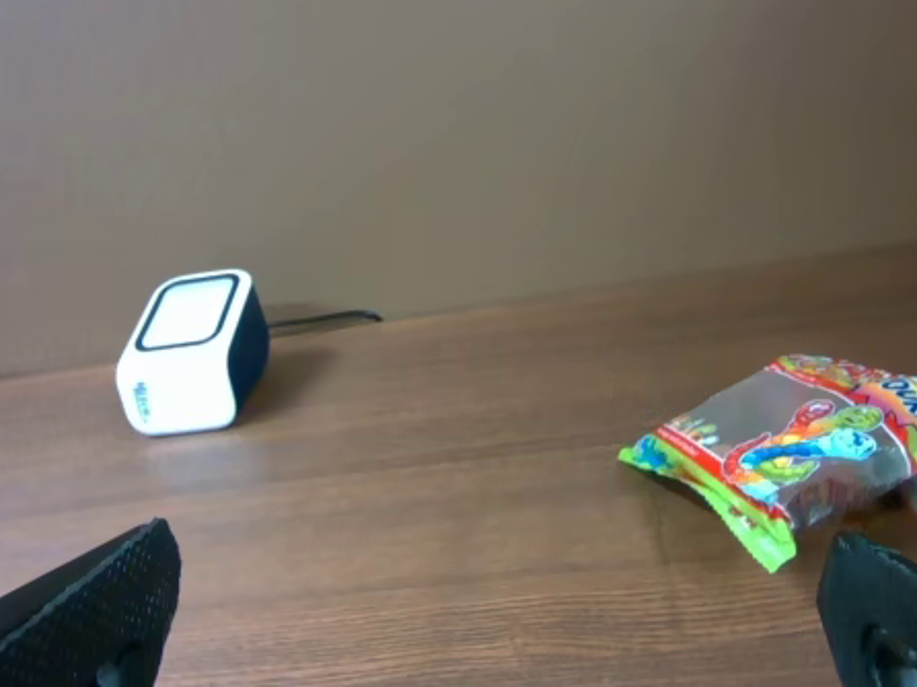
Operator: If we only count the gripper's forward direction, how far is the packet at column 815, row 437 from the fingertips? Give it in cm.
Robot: 18.6 cm
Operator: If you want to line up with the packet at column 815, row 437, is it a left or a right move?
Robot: Right
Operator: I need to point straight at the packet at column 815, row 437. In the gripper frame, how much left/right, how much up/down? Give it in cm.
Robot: Right by 14.5 cm, down by 10.8 cm
